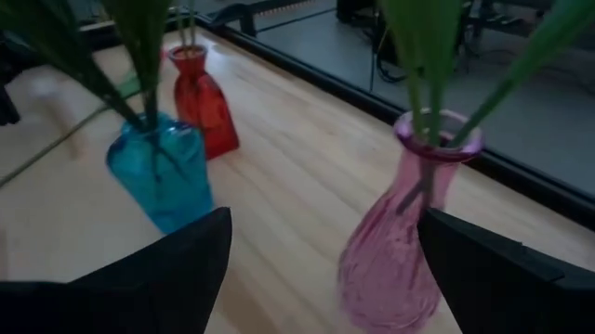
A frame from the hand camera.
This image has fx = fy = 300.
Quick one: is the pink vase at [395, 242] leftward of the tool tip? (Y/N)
N

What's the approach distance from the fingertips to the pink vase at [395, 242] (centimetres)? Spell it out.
three centimetres

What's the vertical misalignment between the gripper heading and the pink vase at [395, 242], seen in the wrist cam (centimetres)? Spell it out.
down by three centimetres

